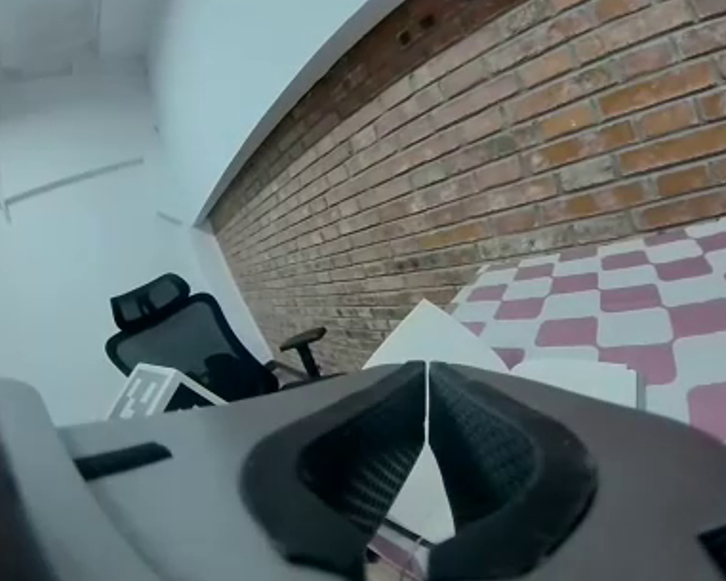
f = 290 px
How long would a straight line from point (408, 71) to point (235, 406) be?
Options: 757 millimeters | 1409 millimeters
757 millimeters

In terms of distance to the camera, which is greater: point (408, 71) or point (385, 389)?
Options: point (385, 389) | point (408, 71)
point (408, 71)

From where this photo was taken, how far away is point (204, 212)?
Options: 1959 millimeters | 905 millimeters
1959 millimeters

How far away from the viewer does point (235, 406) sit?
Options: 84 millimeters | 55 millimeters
84 millimeters

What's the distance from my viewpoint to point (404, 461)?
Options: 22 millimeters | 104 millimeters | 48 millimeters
104 millimeters

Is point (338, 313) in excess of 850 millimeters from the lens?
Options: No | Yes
Yes

